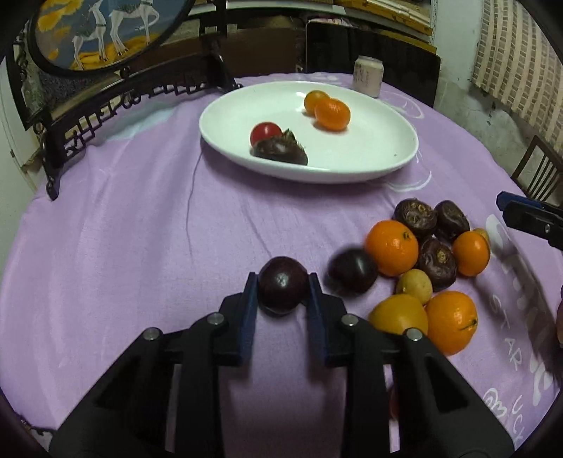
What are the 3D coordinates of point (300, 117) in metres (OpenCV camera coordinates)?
(0.026, -0.144, 0.269)

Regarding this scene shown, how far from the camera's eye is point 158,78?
0.272 m

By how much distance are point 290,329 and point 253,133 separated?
0.545ft

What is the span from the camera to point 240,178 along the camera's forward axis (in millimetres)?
190

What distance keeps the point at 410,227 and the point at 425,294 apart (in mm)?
55

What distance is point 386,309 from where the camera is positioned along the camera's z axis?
0.305 feet

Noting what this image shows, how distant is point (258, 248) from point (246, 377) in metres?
0.083

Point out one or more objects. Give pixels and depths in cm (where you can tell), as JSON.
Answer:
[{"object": "plate", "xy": [352, 169]}, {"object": "mandarins", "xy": [391, 248], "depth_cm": 11.7}, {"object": "dark plum", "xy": [282, 284], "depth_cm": 10.6}]

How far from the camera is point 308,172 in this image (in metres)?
0.148

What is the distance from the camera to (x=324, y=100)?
0.756 feet

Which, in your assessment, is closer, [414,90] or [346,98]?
[346,98]

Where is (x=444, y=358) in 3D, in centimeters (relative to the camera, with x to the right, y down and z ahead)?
(5.7, 4.7, 4.8)

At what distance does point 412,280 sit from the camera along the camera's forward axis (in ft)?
0.362

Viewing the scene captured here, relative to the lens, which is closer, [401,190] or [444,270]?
[444,270]

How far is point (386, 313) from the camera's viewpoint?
3.58 inches

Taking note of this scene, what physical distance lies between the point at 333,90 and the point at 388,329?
341mm

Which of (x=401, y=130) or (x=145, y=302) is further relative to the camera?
(x=401, y=130)

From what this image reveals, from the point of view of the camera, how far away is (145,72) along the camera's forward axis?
0.245m
